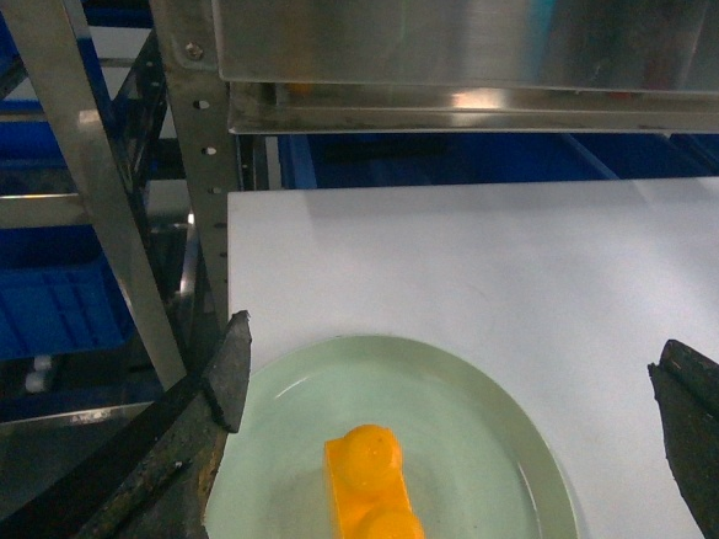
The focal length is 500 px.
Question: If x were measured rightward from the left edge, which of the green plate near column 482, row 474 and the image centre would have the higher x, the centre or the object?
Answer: the object

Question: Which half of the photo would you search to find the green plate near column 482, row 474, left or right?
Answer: right

